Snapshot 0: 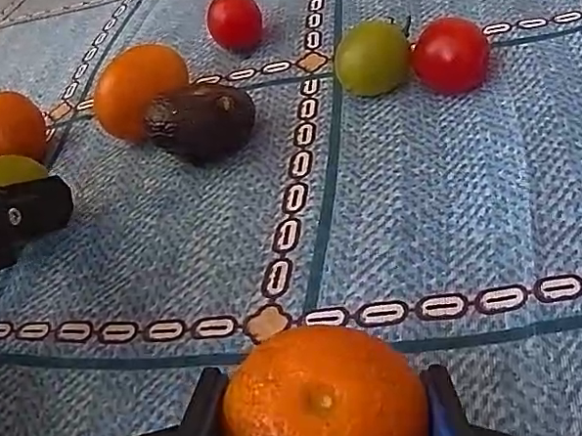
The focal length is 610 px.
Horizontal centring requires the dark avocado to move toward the right.
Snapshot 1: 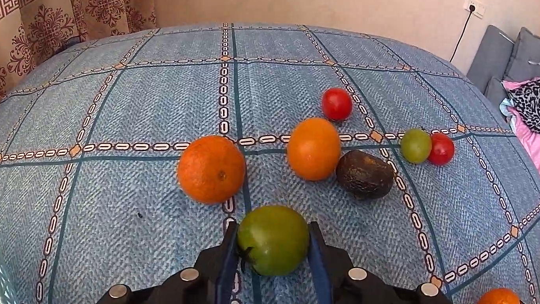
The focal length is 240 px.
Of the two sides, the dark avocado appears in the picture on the right.
